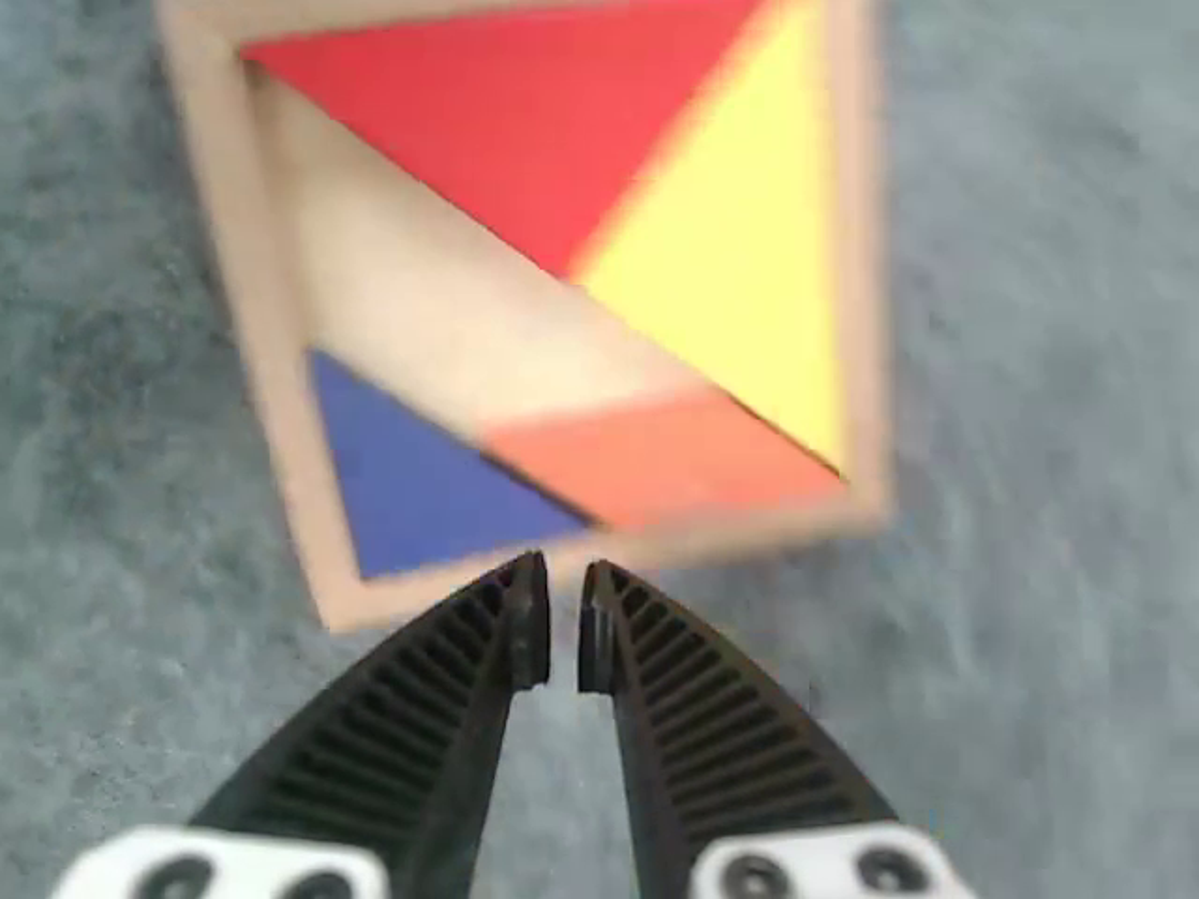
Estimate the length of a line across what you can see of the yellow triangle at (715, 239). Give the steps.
Physical size ~ 4.7 cm
Edges: (593, 244), (831, 235)
Size in pixels = sqrt((831 - 593)**2 + (244 - 235)**2) = 238 px
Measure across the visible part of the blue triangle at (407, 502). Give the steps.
Physical size ~ 3.4 cm
Edges: (361, 574), (451, 435)
Size in pixels = sqrt((451 - 361)**2 + (574 - 435)**2) = 166 px
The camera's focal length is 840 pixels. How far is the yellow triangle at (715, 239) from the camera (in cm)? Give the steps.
Distance from the camera = focal length * physical size / size in pixels = 840 * 4.7 / 238 = 16.6 cm
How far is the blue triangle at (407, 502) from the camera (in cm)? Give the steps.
Distance from the camera = focal length * physical size / size in pixels = 840 * 3.4 / 166 = 17.2 cm
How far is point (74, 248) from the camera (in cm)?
15.6
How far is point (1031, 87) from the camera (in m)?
0.173
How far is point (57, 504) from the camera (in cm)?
16.8
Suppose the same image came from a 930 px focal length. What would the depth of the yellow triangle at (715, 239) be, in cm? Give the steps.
Distance from the camera = focal length * physical size / size in pixels = 930 * 4.7 / 238 = 18.4 cm
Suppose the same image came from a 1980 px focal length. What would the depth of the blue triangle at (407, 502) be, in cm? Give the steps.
Distance from the camera = focal length * physical size / size in pixels = 1980 * 3.4 / 166 = 40.6 cm
